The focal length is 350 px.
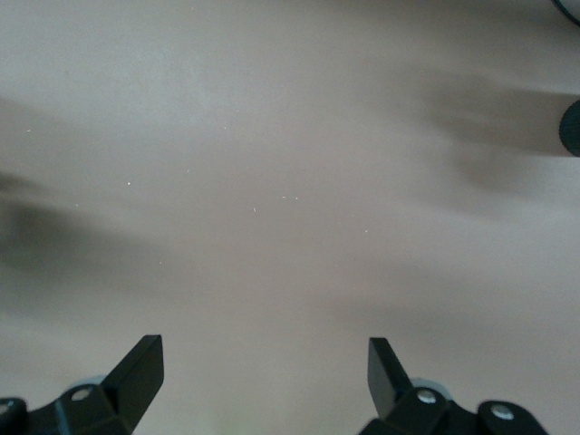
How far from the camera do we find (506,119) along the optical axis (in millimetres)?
558

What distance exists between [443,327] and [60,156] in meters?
0.731

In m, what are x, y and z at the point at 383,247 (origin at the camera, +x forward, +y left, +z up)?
(0.601, -0.157, -0.050)

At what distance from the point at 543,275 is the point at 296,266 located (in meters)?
0.425

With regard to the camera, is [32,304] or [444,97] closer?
[444,97]

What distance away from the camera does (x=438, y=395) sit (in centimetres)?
10.2

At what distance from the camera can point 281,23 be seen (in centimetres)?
54.7

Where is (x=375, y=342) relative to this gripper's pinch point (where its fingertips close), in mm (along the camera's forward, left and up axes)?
(-14, -47, 7)

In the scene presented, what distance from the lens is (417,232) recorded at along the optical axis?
23.38 inches

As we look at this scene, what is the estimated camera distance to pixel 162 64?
0.564 metres

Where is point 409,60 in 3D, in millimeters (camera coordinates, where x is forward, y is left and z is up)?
(549, -184, 250)

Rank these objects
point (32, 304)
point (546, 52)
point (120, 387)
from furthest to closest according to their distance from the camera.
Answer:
point (32, 304) > point (546, 52) > point (120, 387)

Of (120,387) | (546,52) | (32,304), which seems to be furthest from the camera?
(32,304)

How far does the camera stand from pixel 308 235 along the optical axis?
60.2 centimetres

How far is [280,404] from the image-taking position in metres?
0.657

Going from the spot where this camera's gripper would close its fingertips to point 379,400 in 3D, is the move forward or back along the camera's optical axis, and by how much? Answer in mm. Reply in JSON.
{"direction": "back", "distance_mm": 37}

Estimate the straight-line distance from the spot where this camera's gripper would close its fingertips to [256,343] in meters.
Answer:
0.507

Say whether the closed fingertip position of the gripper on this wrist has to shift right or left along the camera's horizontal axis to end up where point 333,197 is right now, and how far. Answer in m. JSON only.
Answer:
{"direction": "right", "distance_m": 0.079}

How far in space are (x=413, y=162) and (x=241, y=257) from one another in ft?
1.088

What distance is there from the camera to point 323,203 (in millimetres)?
592

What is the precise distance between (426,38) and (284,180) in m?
0.315

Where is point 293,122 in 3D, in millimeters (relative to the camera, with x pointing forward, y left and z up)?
(572, -1, 157)

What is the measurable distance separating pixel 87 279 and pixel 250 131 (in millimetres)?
398

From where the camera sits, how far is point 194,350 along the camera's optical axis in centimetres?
64.6

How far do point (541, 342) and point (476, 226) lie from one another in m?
0.248

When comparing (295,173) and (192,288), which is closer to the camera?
(295,173)

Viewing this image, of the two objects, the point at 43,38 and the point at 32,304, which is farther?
the point at 32,304
